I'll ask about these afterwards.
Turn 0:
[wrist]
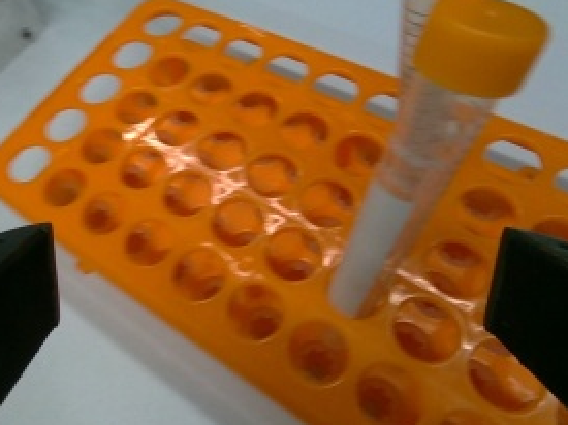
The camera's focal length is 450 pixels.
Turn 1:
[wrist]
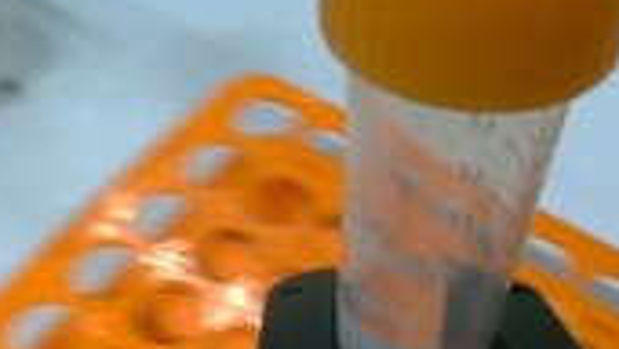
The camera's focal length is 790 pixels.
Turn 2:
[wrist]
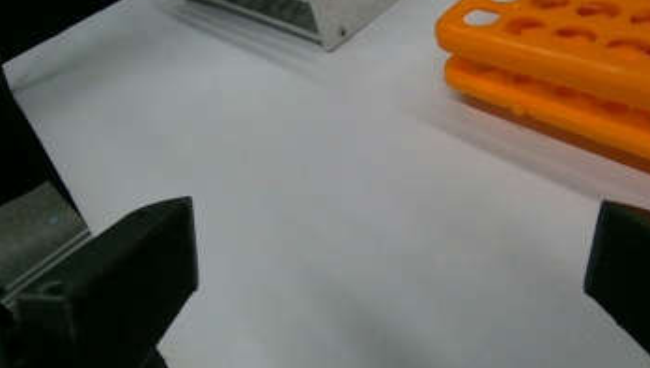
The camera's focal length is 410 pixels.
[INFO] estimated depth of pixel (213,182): 24.8 centimeters.
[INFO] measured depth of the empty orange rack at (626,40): 15.7 centimeters.
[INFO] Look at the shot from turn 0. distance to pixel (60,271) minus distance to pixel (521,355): 11.2 centimeters.
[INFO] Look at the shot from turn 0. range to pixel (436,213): 15.2 centimeters.
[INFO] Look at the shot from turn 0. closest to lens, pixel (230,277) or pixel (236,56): Pixel (230,277).
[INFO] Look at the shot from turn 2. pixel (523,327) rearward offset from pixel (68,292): 8.5 centimeters.
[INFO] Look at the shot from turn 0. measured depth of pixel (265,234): 15.2 centimeters.
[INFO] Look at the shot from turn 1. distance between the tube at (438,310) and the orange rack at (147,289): 14.4 centimeters.
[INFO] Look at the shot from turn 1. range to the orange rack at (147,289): 20.2 centimeters.
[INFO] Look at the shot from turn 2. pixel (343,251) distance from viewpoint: 19.0 centimeters.
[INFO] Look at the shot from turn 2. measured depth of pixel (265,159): 24.7 centimeters.
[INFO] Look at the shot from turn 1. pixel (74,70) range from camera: 32.8 centimeters.
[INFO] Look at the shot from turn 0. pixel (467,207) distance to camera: 15.7 centimeters.
